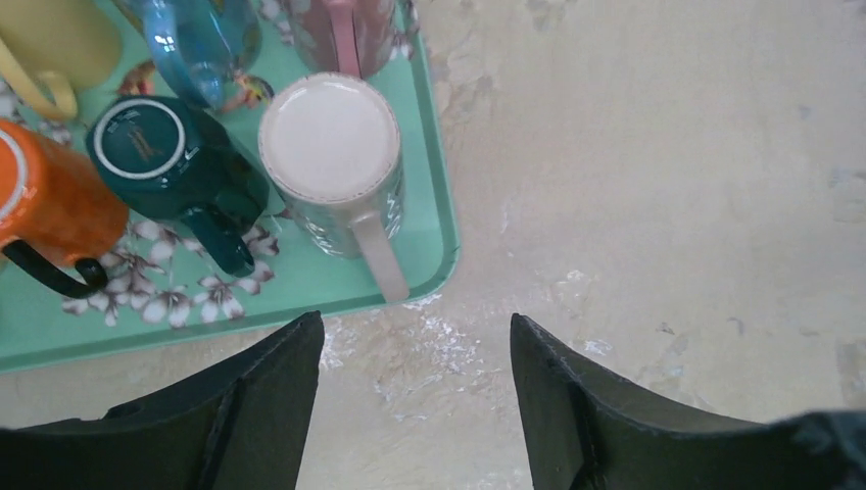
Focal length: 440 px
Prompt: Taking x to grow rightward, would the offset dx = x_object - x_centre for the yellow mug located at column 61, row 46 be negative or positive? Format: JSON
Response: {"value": "negative"}

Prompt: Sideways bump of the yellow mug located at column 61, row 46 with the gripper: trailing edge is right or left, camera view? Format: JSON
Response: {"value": "right"}

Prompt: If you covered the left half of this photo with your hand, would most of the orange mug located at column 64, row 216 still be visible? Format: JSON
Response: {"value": "no"}

